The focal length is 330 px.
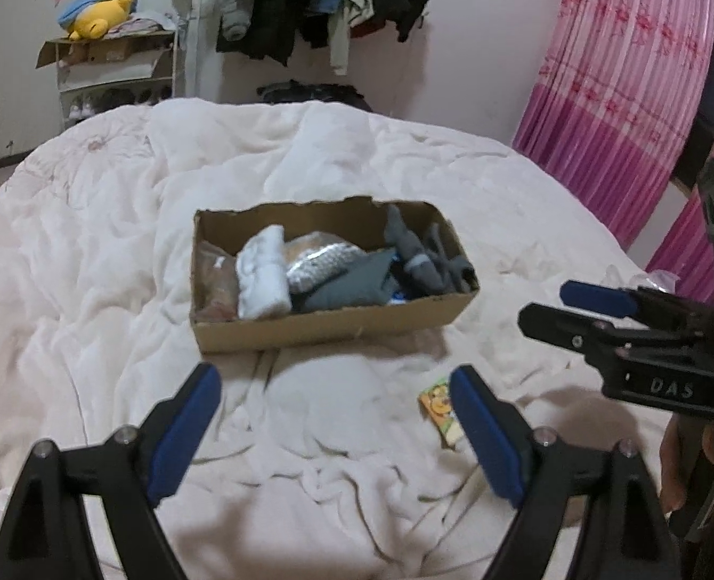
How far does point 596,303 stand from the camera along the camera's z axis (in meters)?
0.163

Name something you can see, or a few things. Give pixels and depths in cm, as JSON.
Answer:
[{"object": "cardboard box", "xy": [330, 280], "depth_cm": 28.0}, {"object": "white duvet", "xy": [69, 285], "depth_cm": 29.4}, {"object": "white roll", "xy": [262, 273], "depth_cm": 24.4}, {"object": "small printed packet", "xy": [439, 408], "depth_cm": 27.6}]

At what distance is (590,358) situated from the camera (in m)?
0.107

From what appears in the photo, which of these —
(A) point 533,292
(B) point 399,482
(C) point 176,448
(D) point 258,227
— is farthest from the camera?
(A) point 533,292

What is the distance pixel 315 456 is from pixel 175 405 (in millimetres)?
182

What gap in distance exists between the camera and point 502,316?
0.416 meters

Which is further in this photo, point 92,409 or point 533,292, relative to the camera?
point 533,292

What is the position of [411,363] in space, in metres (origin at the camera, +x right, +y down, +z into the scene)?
(0.055, 0.073, 0.320)

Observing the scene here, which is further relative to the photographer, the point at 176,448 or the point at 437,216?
the point at 437,216

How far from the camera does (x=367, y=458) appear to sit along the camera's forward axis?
0.237 meters

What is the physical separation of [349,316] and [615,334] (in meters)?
0.193

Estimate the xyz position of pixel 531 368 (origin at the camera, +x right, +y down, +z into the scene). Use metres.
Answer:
(0.228, 0.100, 0.373)

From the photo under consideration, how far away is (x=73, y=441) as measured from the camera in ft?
0.639

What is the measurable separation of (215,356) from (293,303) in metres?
0.089

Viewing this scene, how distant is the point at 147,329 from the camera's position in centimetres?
29.5

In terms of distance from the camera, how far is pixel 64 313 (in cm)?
27.4

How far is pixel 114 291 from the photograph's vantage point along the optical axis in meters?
0.306

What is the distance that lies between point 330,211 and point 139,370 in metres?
0.247
